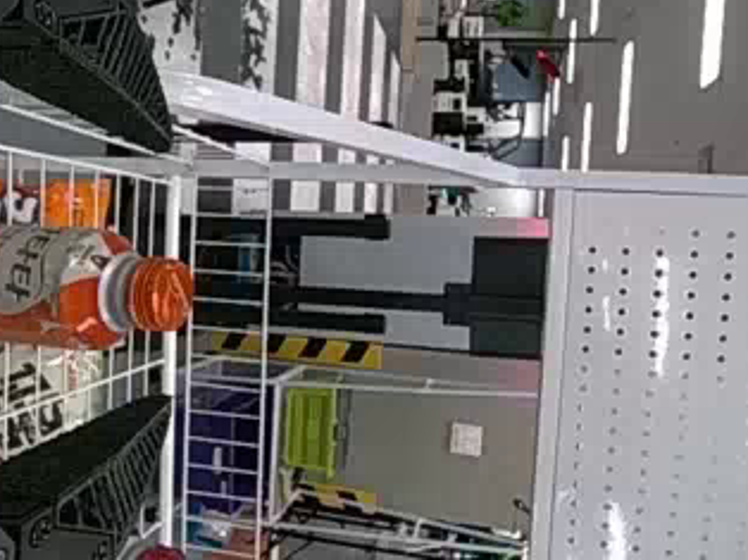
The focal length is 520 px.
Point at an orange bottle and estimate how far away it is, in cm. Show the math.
Pixel: (46, 287)
Opposite edges: (65, 346), (70, 229)
Size in the image = √((70 − 65)² + (346 − 229)²) = 117 px
Actual size ≈ 6.1 cm
Depth = focal length × actual size ÷ size in the image = 520 × 6.1 ÷ 117 = 27.1 cm
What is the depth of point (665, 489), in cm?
41.5
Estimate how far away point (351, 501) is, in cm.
209.3
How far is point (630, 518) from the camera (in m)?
0.42
